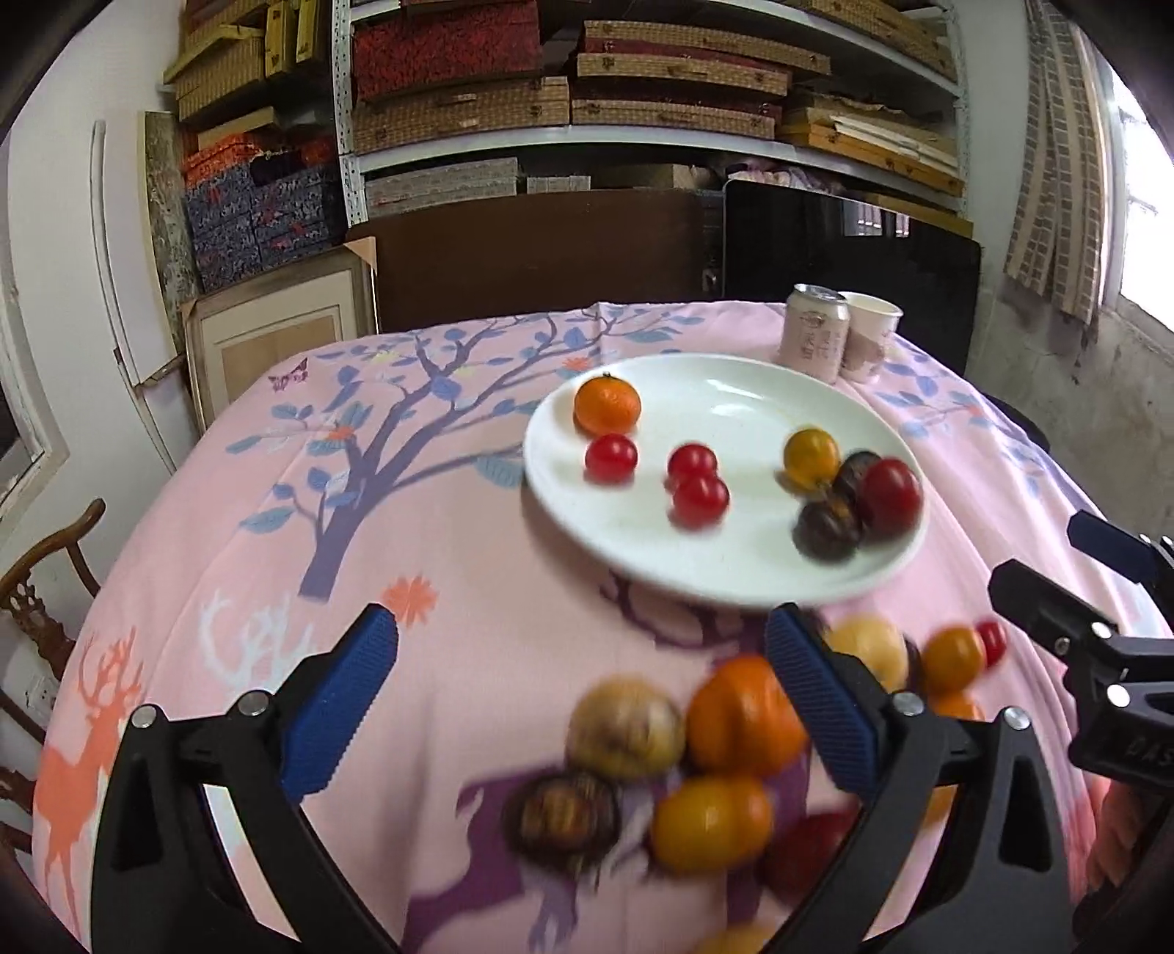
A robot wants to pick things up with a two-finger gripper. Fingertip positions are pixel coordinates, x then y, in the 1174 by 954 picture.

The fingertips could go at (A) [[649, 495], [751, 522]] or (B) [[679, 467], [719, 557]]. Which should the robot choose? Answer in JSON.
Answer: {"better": "A", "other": "blocked"}

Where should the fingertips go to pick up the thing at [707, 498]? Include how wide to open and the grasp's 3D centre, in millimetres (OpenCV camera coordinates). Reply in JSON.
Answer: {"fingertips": [[660, 514], [734, 506]], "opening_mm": 44, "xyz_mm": [66, 15, 244]}

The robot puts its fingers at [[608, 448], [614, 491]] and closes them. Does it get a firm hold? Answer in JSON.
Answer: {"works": true}

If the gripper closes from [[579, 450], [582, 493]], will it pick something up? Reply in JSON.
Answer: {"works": false, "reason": "slips"}

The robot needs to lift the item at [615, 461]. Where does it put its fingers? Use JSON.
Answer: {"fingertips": [[567, 473], [650, 458]]}

